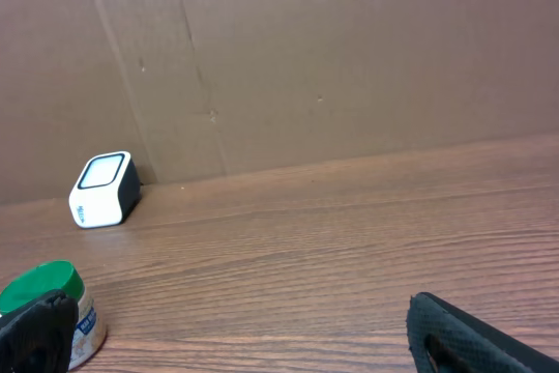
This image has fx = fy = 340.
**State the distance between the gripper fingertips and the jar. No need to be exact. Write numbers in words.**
Eleven inches.

